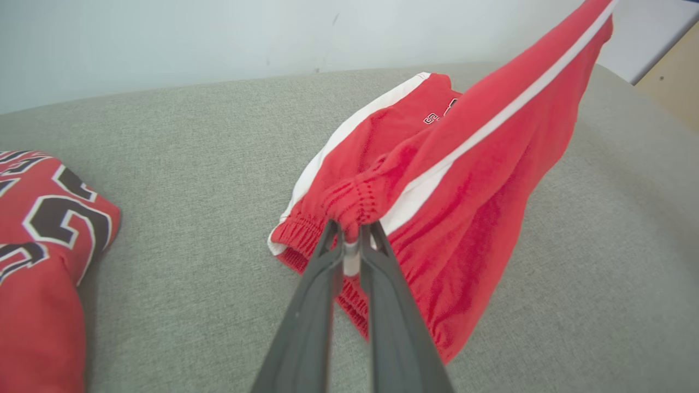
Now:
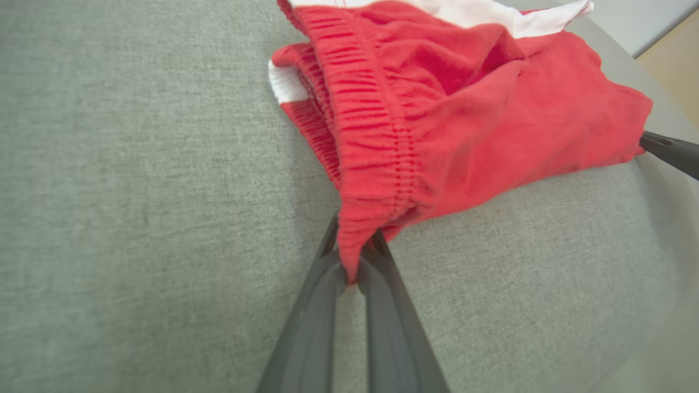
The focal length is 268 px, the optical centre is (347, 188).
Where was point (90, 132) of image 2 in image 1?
out of view
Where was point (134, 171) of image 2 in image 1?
out of view
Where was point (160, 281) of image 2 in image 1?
out of view
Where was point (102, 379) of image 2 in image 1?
out of view
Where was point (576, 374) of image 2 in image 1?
out of view
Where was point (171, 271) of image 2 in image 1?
out of view
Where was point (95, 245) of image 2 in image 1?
out of view
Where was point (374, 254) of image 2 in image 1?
on the gripper
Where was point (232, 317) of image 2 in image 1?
out of view
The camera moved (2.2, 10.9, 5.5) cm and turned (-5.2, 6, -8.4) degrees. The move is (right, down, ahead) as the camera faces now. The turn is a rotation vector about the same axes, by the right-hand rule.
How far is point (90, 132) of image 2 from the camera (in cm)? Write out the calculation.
In image 1: out of view, so can't triangulate
Depth by eye: about 8.6 cm
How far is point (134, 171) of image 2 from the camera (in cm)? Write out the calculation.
In image 1: out of view, so can't triangulate
Depth by eye: about 8.6 cm
